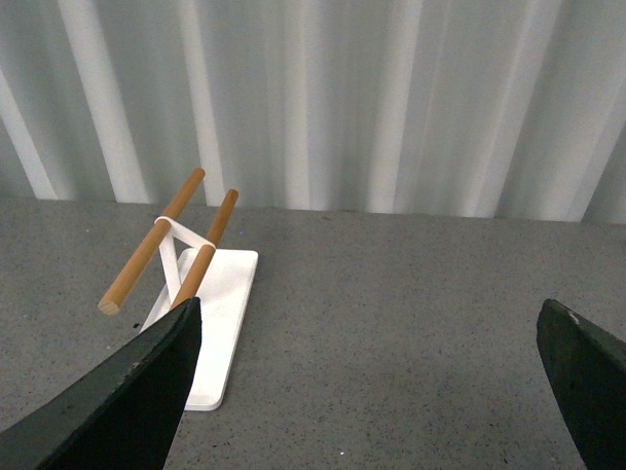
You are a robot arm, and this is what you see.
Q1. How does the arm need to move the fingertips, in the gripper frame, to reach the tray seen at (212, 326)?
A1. You'd move 13.7 cm left, 24.9 cm down and 26.0 cm forward.

